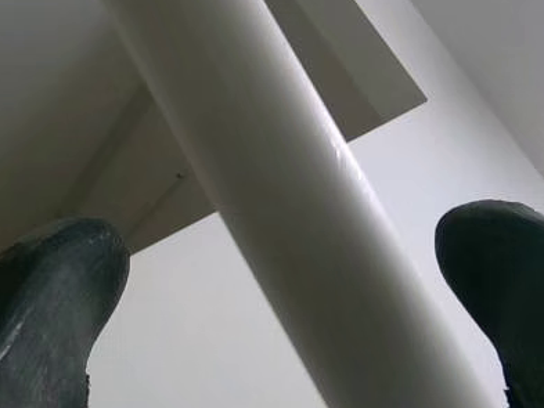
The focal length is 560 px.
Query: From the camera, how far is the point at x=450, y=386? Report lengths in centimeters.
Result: About 9.1 centimeters.
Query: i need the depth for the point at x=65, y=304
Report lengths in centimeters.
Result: About 7.4 centimeters.
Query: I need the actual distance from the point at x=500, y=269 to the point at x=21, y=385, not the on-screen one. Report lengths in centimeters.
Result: About 6.8 centimeters.
